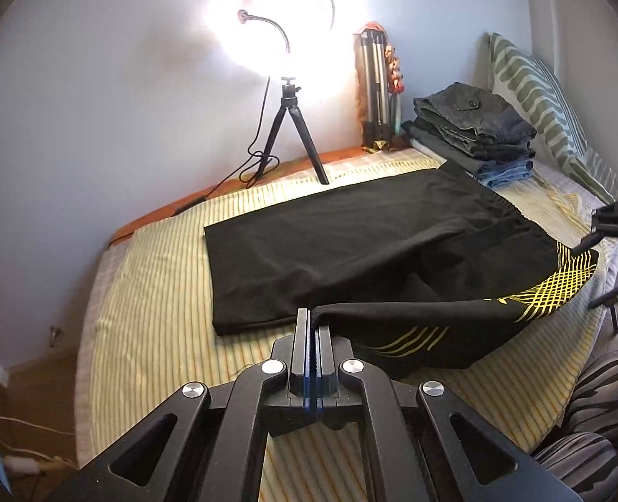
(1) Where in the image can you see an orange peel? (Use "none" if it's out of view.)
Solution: none
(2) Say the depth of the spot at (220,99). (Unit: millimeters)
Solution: Maybe 400 millimeters.
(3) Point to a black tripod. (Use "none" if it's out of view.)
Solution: (292,110)
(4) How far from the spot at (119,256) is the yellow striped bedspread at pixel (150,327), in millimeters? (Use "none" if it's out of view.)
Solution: ~205 millimeters
